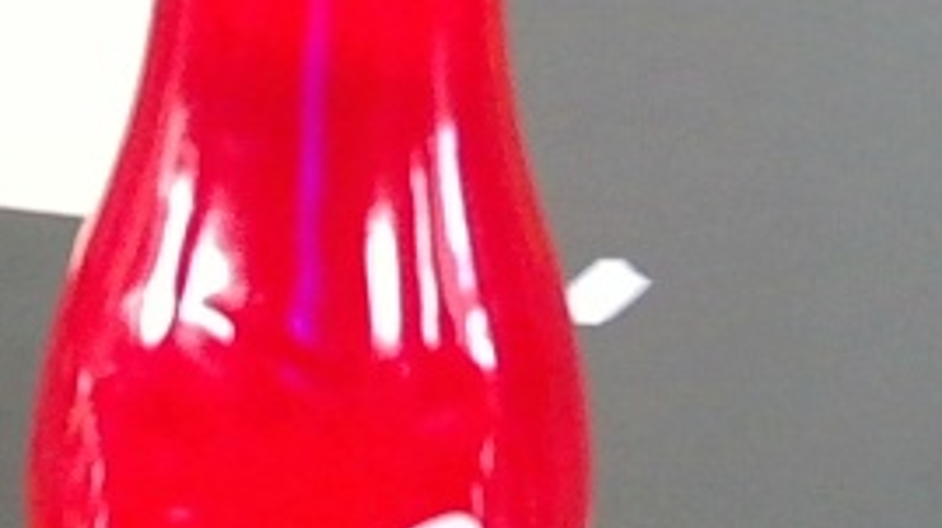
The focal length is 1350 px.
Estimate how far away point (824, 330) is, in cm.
55.5
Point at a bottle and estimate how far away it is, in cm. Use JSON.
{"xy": [309, 459], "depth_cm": 10.3}
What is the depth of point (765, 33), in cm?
54.2
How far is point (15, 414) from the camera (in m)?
0.601
